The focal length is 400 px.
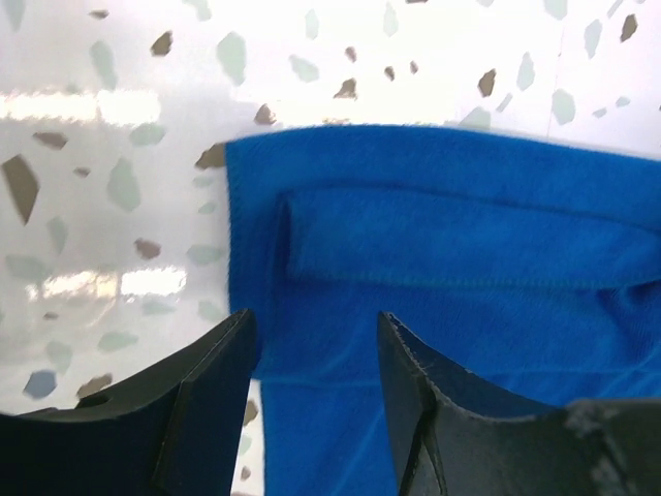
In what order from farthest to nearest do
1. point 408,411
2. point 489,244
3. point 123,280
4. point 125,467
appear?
1. point 489,244
2. point 123,280
3. point 408,411
4. point 125,467

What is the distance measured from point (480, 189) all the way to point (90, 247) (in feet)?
0.604

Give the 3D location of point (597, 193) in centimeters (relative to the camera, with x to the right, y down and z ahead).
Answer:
(14.2, -3.1, 21.7)

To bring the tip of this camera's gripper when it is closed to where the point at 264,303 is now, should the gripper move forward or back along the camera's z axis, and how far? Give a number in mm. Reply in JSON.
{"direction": "forward", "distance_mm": 42}

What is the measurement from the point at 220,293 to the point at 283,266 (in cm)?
3.5

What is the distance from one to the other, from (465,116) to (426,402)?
0.528 ft

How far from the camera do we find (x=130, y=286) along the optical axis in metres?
0.182

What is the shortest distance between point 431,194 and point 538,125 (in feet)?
0.227

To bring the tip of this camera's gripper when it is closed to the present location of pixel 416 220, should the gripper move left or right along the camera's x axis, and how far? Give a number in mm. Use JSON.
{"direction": "right", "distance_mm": 47}

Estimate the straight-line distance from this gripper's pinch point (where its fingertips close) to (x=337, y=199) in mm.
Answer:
59

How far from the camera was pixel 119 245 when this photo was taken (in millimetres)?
176

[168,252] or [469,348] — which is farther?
[469,348]

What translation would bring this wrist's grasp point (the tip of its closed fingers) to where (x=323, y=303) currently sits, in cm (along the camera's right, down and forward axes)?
(0.2, 0.1, 4.7)

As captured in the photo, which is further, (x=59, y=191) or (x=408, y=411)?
(x=59, y=191)

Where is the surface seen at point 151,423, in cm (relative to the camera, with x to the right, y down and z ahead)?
(-2.9, 2.7, 6.2)

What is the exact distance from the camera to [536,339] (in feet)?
0.708

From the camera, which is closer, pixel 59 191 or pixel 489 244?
pixel 59 191

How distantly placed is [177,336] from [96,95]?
11.0 centimetres

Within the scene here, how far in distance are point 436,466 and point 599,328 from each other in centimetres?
20.5

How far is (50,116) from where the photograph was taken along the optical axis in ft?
0.514

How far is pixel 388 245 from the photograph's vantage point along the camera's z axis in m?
0.194

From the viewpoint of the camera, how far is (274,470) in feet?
0.744

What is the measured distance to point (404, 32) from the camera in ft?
0.584

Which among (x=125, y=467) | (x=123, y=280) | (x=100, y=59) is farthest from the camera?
(x=123, y=280)

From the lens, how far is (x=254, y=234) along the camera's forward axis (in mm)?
177

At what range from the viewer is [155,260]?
181mm

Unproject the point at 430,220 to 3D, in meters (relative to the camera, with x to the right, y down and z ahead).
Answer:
(0.046, -0.015, 0.198)
